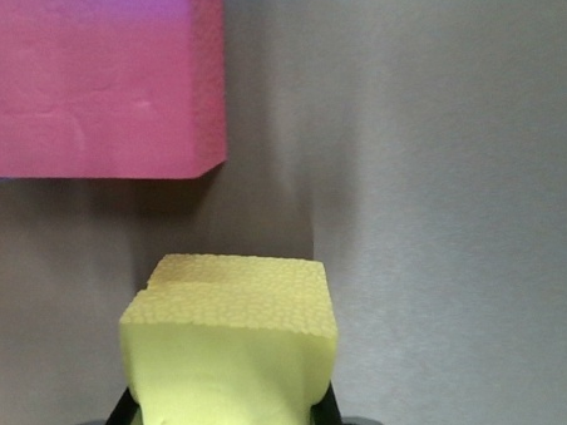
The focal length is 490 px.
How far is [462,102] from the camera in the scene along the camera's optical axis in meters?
0.182

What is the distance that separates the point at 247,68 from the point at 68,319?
0.126 m

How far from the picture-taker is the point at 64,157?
0.126 metres

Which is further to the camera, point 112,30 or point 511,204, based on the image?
point 511,204

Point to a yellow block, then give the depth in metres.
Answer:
(228, 311), 0.133 metres

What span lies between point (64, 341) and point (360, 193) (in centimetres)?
13.7

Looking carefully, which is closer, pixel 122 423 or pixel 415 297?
pixel 122 423

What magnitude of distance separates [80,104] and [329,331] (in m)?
0.088

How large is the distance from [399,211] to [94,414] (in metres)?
0.155

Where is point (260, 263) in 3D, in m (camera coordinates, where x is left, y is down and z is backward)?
(0.008, 0.018, -0.174)

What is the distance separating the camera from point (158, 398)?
5.07 inches

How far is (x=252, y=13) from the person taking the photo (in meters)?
0.177

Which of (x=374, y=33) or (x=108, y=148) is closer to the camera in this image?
(x=108, y=148)

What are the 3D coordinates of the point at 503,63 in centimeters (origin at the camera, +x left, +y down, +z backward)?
(-8.0, -5.5, -18.0)

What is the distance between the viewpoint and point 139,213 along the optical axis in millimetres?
190

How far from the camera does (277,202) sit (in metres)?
0.189

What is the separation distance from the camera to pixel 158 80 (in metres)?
0.123

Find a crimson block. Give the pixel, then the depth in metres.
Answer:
[93, 60], 0.122 metres

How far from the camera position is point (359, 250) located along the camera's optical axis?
0.632 ft
